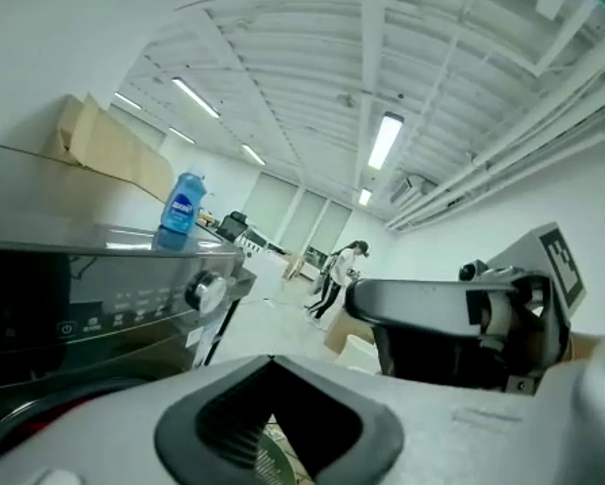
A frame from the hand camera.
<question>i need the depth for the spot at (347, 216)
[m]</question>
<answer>Roughly 5.213 meters from the viewpoint.</answer>
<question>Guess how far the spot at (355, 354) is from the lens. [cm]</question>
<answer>211.3 centimeters from the camera.</answer>
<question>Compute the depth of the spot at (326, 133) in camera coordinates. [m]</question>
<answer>Around 3.069 meters.</answer>
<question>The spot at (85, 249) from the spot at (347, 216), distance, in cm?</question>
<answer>~531.8 centimeters</answer>
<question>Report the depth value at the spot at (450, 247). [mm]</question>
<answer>Roughly 2341 millimeters.</answer>
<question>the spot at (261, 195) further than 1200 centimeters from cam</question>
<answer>No.</answer>
